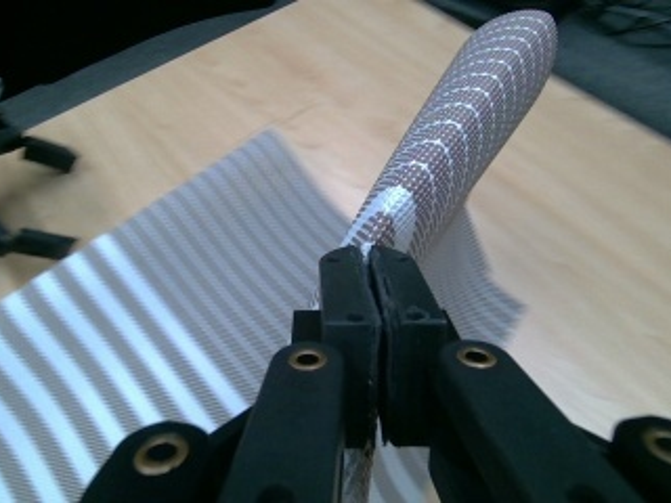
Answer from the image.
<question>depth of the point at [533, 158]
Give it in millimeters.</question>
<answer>Looks like 423 mm.</answer>
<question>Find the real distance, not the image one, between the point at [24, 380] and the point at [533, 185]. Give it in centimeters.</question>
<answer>Estimated: 42.5 cm.</answer>
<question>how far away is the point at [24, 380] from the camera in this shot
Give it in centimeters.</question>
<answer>Looks like 29.9 cm.</answer>
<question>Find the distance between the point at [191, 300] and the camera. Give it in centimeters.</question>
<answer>The camera is 33.4 cm from the point at [191, 300].</answer>
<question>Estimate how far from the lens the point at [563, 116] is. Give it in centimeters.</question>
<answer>Around 45.5 cm.</answer>
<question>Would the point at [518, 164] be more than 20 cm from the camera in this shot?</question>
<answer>yes</answer>
